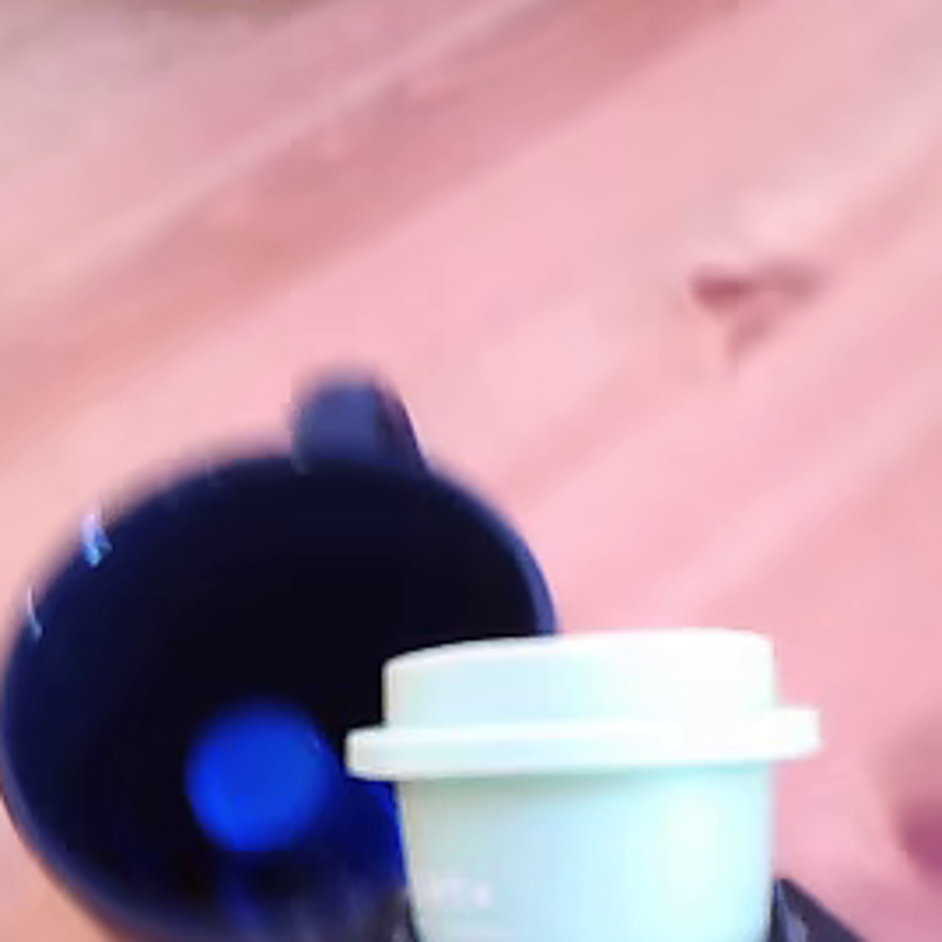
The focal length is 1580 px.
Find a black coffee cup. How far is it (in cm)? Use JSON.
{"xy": [190, 674], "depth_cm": 27.1}
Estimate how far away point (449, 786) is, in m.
0.109
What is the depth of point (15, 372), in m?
0.395
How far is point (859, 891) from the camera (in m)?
0.296
